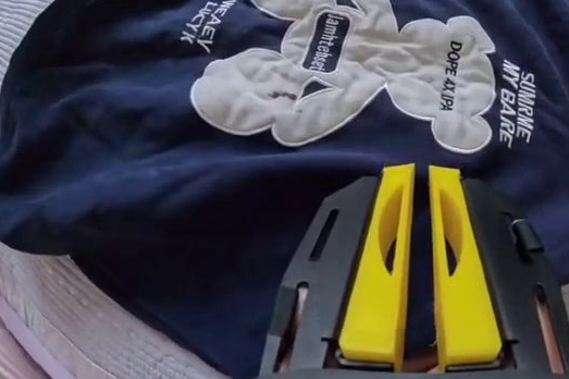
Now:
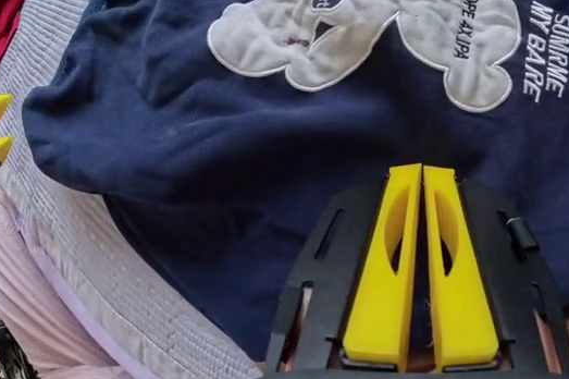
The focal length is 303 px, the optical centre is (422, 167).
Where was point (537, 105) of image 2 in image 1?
[510, 150]
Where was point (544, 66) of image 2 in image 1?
[515, 117]
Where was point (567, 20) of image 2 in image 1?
[531, 77]
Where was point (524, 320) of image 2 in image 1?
on the gripper
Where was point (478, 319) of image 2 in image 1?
on the gripper
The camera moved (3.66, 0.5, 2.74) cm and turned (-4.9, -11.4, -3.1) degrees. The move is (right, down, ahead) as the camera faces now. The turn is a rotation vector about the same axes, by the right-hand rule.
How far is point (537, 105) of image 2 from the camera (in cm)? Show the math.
Match in image 1: (510, 150)
Lens distortion: too large to triangulate
Depth ≈ 15.1 cm
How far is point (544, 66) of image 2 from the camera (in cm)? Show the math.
Match in image 1: (515, 117)
Lens distortion: too large to triangulate
Depth ≈ 15.2 cm
